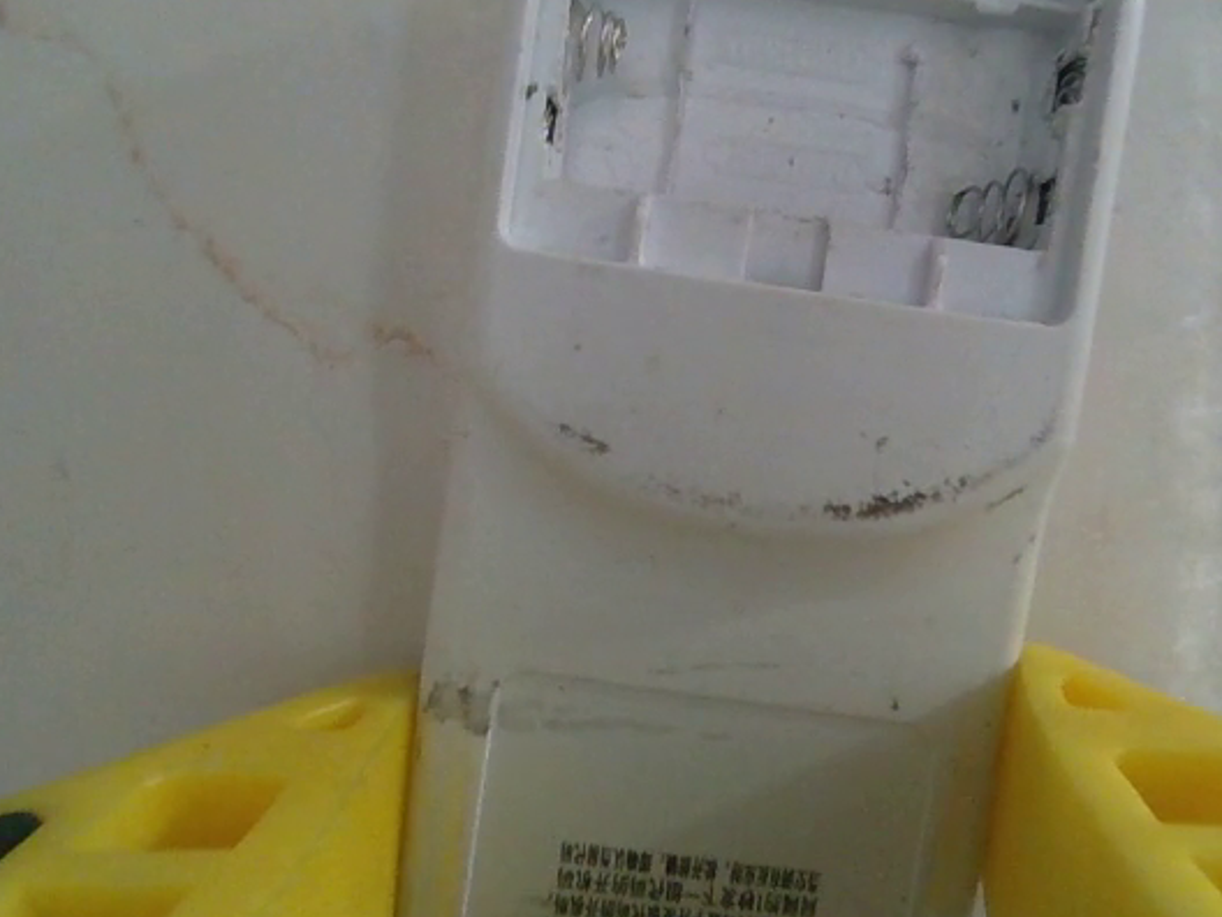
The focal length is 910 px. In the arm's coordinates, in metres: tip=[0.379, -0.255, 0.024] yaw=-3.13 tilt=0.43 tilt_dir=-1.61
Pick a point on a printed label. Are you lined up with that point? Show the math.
Printed label: at (686, 883)
Going straight down, the gripper lands at: (701, 710)
Gap right in the image ≈ -0.002 m
Gap up in the image ≈ -0.011 m
Image right, in the arm's axes = (cos(yaw), sin(yaw)) = (cos(-3.13), sin(-3.13)) = (-1.000, -0.012)
Image up, in the arm's axes = (-sin(yaw), cos(yaw)) = (0.012, -1.000)
Move = gap right × image right + gap up × image up = -0.002 × (-1.000, -0.012) + (-0.011) × (0.012, -1.000) = (0.002, 0.011) m
Goal = tip + move = (0.379, -0.255) + (0.002, 0.011) = (0.381, -0.244) m
Distance to move = √(0.002² + 0.011²) = 0.011 m
Lined up (within 0.02 m)? 0.011 < 0.02, so yes
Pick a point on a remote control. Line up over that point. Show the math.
Remote control: at (732, 512)
Going straight down, the gripper lands at: (701, 710)
Gap right in the image ≈ 0.002 m
Gap up in the image ≈ 0.023 m
Image right, in the arm's axes = (cos(yaw), sin(yaw)) = (cos(-3.13), sin(-3.13)) = (-1.000, -0.012)
Image up, in the arm's axes = (-sin(yaw), cos(yaw)) = (0.012, -1.000)
Move = gap right × image right + gap up × image up = 0.002 × (-1.000, -0.012) + 0.023 × (0.012, -1.000) = (-0.002, -0.023) m
Goal = tip + move = (0.379, -0.255) + (-0.002, -0.023) = (0.377, -0.278) m
Distance to move = √((-0.002)² + (-0.023)²) = 0.023 m
Lined up to begin with (within 0.02 m)? 0.023 ≥ 0.02, so no
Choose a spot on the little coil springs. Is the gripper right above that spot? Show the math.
Little coil springs: at (998, 211)
Going straight down, the gripper lands at: (701, 710)
Gap right in the image ≈ 0.028 m
Gap up in the image ≈ 0.050 m
Image right, in the arm's axes = (cos(yaw), sin(yaw)) = (cos(-3.13), sin(-3.13)) = (-1.000, -0.012)
Image up, in the arm's axes = (-sin(yaw), cos(yaw)) = (0.012, -1.000)
Move = gap right × image right + gap up × image up = 0.028 × (-1.000, -0.012) + 0.050 × (0.012, -1.000) = (-0.027, -0.050) m
Goal = tip + move = (0.379, -0.255) + (-0.027, -0.050) = (0.352, -0.305) m
Distance to move = √((-0.027)² + (-0.050)²) = 0.057 m
Lined up (within 0.02 m)? 0.057 ≥ 0.02, so no
